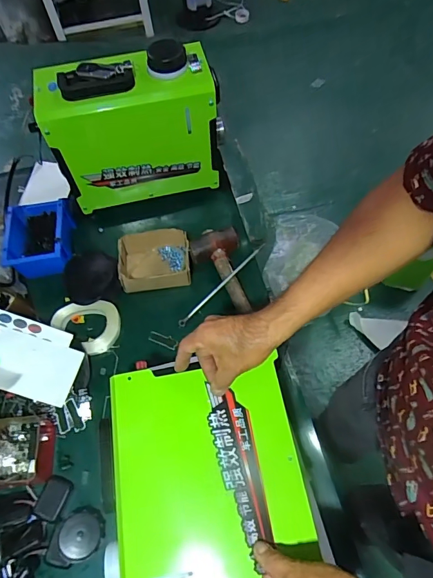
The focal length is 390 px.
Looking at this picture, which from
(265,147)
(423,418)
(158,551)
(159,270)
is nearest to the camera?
(423,418)

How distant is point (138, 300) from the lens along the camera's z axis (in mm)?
767

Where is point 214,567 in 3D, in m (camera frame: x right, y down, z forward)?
(-0.002, 0.328, 0.466)

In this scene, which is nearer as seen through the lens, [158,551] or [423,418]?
[423,418]

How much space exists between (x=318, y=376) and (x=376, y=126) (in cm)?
150.7

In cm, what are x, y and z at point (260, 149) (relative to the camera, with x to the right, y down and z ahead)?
(22.6, -71.2, 202.3)

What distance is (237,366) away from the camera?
1.610ft

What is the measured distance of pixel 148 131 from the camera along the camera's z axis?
2.326ft

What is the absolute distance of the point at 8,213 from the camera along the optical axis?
0.789m

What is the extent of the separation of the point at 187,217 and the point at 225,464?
1.779 feet

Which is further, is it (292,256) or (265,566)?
(292,256)

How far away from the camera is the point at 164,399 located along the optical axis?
548 mm

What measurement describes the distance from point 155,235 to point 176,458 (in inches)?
17.00

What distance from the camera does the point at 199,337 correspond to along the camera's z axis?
50.1 cm

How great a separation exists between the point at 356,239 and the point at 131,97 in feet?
1.452

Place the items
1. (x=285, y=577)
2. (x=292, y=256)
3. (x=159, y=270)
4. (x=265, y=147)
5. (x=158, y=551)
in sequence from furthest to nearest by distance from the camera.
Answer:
1. (x=265, y=147)
2. (x=292, y=256)
3. (x=159, y=270)
4. (x=158, y=551)
5. (x=285, y=577)

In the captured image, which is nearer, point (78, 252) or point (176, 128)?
point (176, 128)

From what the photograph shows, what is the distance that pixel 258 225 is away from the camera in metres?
1.754

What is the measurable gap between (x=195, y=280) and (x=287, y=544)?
46.3 centimetres

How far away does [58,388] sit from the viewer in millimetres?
682

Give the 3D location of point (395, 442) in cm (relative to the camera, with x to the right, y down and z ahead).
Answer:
(19.1, 16.4, 42.3)

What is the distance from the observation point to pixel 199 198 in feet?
2.888

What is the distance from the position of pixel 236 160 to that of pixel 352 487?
151.6cm
